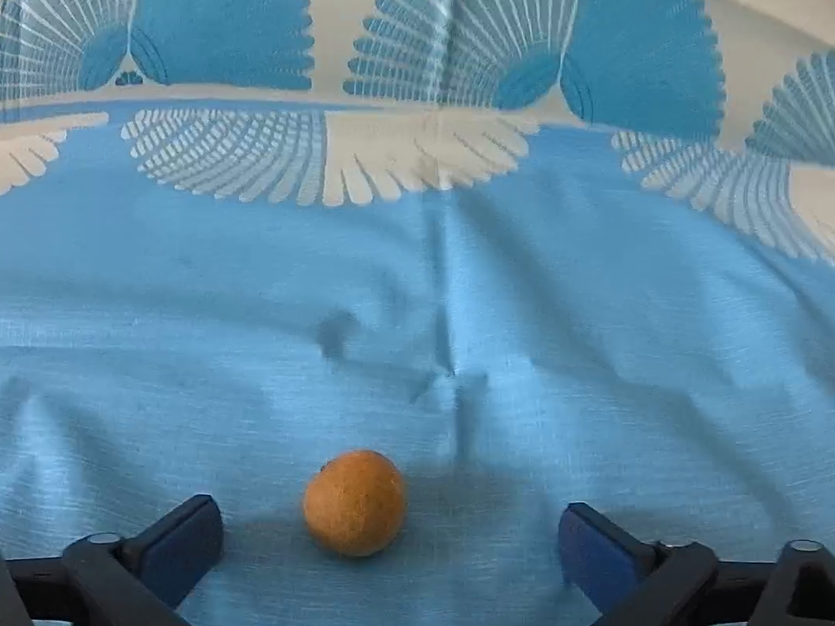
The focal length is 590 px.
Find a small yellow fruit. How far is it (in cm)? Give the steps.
Pixel: (354, 501)
Opposite edges: (319, 542), (394, 466)
Span in pixels = √((394 − 319)² + (542 − 466)²) = 107 px
Physical span ≈ 2.6 cm
Distance = focal length × physical span / span in pixels = 590 × 2.6 / 107 = 14.3 cm
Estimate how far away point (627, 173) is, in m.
0.305
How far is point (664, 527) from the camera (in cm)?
14.2
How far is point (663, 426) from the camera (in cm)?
16.9
